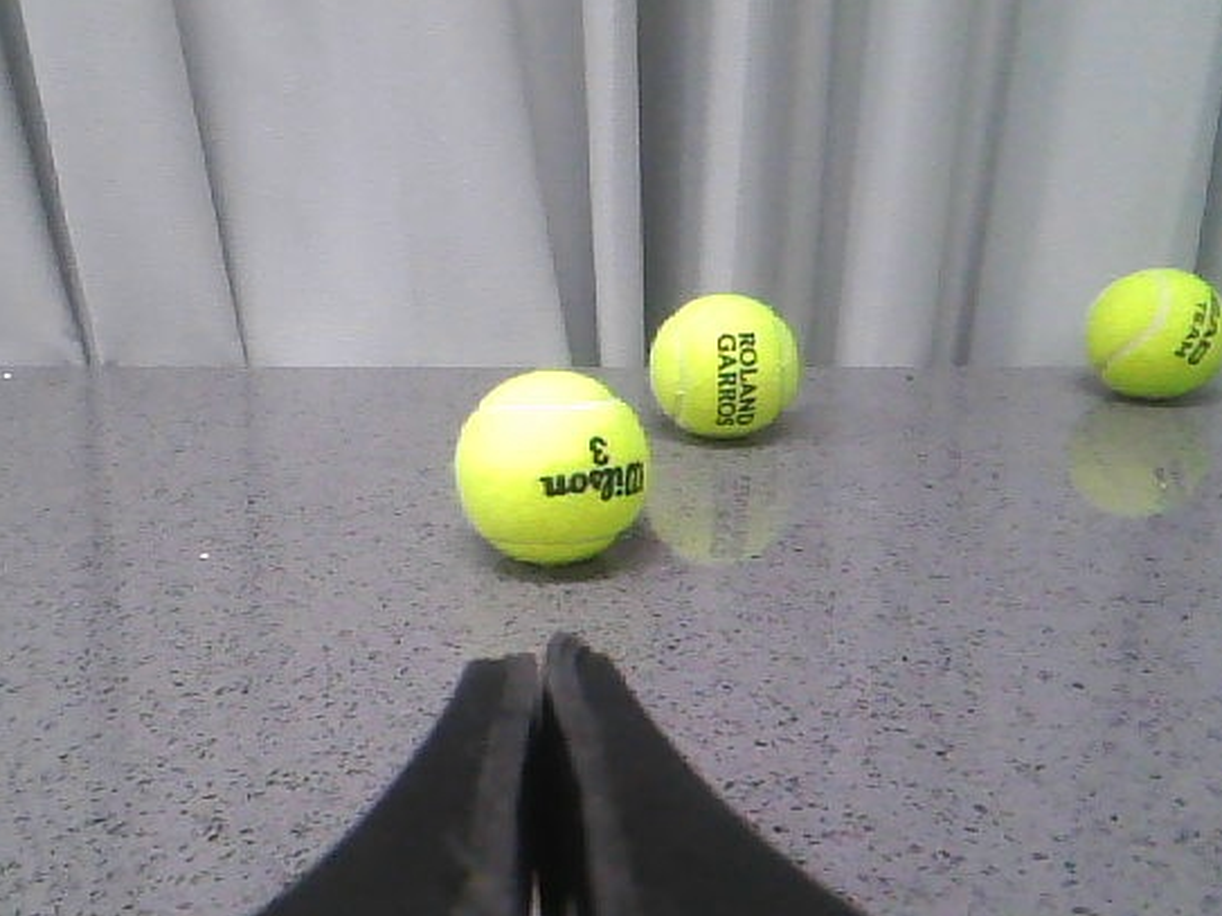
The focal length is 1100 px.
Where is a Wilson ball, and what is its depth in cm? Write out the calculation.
Location: (552, 469)
Opposite edges: (553, 370), (553, 566)
Size in the image = 566 - 370 = 196 px
Actual size ~ 6.8 cm
Depth = focal length * actual size / size in the image = 1100 * 6.8 / 196 = 38.2 cm
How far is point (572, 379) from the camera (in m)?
0.384
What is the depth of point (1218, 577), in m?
0.375
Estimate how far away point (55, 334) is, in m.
0.682
